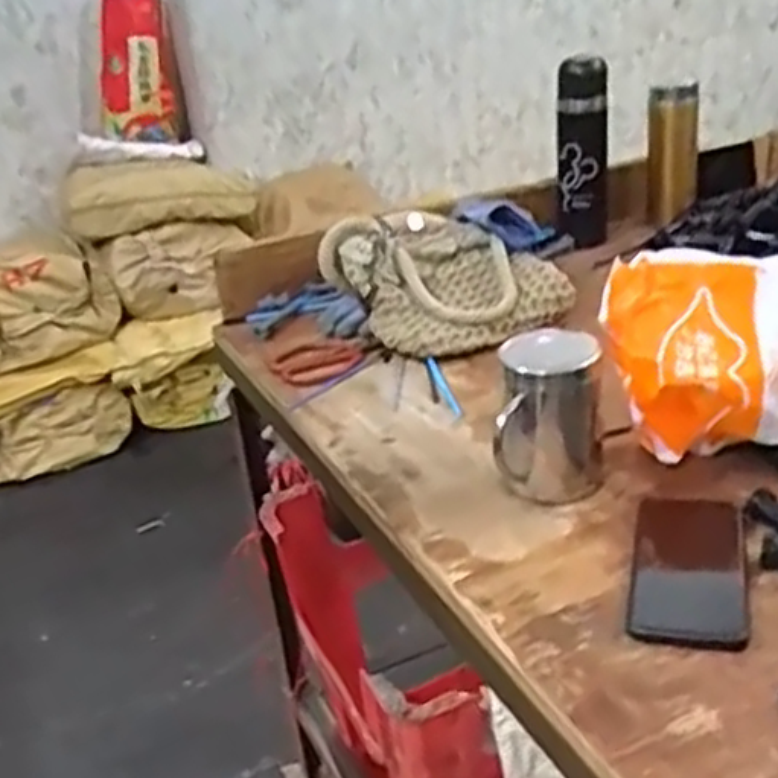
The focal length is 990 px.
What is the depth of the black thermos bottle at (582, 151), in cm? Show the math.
Edges: (582, 54), (582, 248)
Real size ~ 25.0 cm
Size in pixels = 248 - 54 = 194 px
Distance = focal length * real size / size in pixels = 990 * 25.0 / 194 = 127.6 cm
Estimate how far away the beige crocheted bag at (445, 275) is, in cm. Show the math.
Edges: (318, 246), (571, 308)
Real size ~ 29.3 cm
Size in pixels = sqrt((571 - 318)**2 + (308 - 246)**2) = 260 px
Distance = focal length * real size / size in pixels = 990 * 29.3 / 260 = 111.6 cm
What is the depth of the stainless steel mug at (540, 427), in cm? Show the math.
Edges: (547, 326), (547, 504)
Real size ~ 14.1 cm
Size in pixels = 504 - 326 = 178 px
Distance = focal length * real size / size in pixels = 990 * 14.1 / 178 = 78.4 cm
